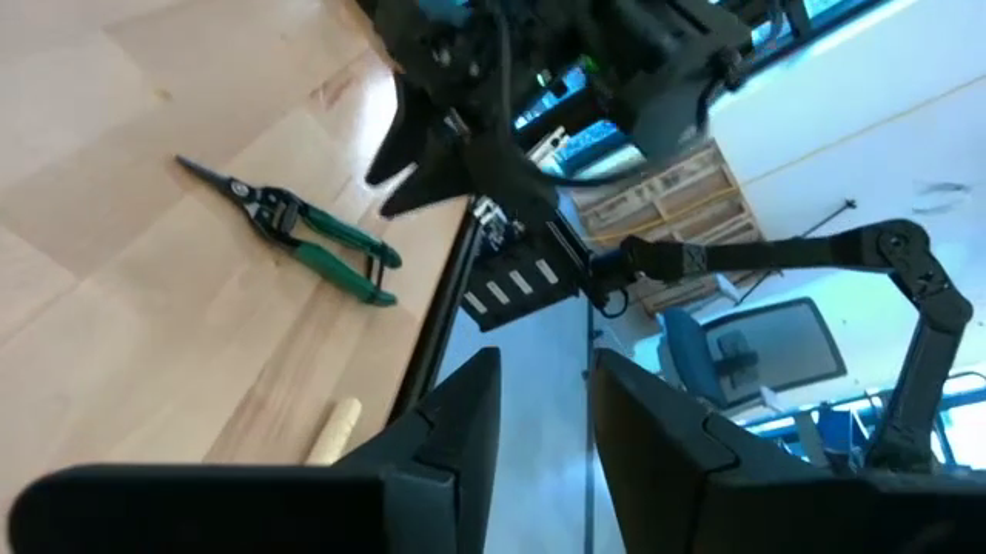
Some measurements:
How much should the hand move up or down, in its own frame, to line up with the wooden tool handle? Answer: down by 13.7 cm
The wooden tool handle left of the gripper? (Y/N) Answer: Y
remaining end effector advance to the wooden tool handle? Answer: 14.9 cm
